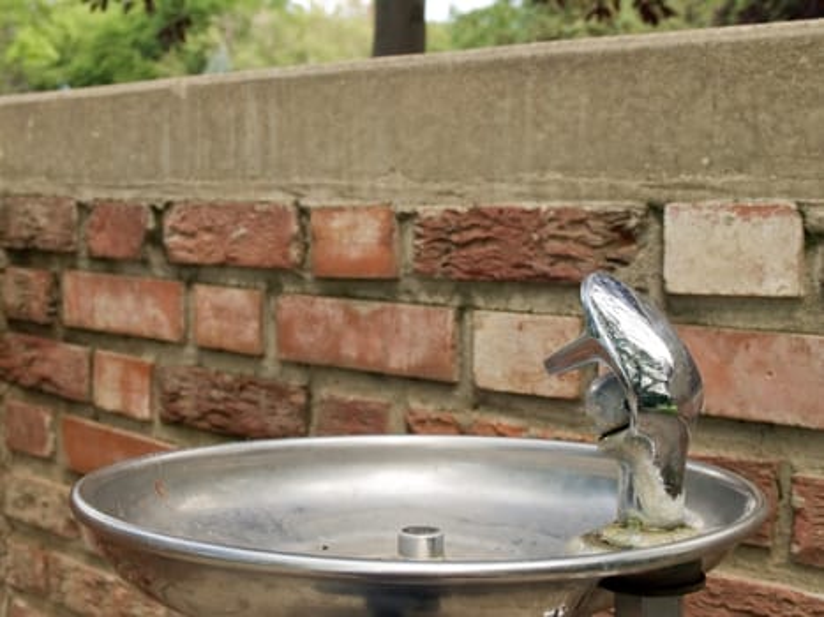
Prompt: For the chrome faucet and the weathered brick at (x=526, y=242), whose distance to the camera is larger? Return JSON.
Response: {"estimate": "weathered brick"}

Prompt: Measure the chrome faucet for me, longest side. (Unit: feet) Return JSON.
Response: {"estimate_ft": 0.5}

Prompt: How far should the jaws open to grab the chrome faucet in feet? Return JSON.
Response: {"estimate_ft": 0.2}

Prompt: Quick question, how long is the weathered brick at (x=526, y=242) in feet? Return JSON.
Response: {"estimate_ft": 0.5}

